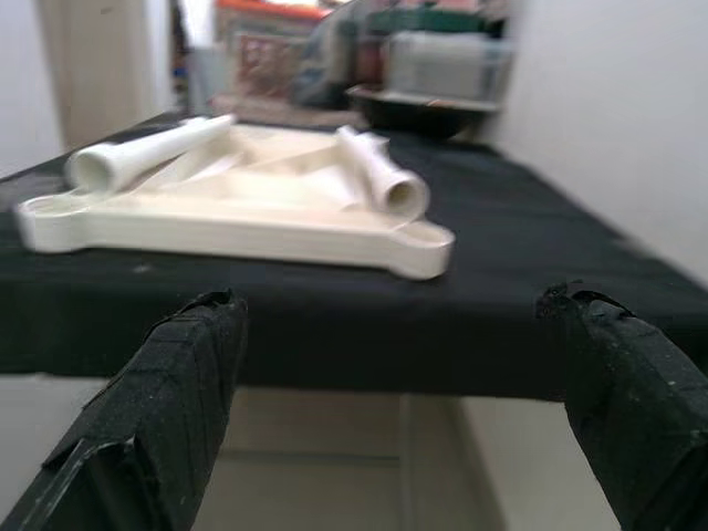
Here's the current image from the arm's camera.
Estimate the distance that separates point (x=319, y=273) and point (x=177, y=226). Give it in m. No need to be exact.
0.13 m.

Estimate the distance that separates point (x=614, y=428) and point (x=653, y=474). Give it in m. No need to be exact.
0.01 m.

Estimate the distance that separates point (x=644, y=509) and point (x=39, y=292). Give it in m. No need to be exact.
0.42 m.

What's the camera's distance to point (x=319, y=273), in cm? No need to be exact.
41 cm.

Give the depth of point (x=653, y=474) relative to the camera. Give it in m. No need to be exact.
0.07 m.

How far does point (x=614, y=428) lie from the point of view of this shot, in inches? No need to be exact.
3 in.

